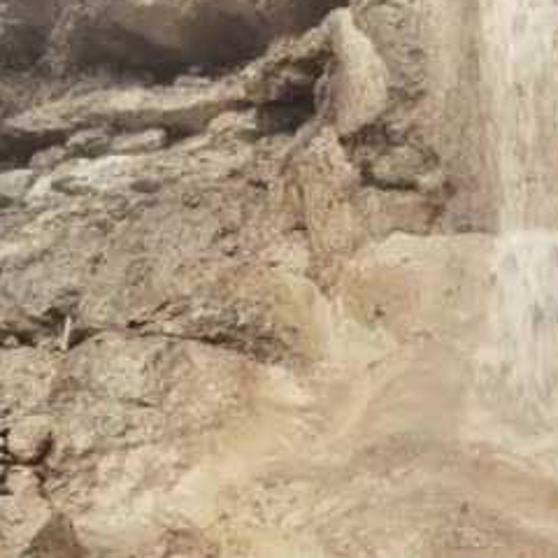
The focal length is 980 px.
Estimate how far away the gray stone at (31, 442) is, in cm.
487.5
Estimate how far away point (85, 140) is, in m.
7.805
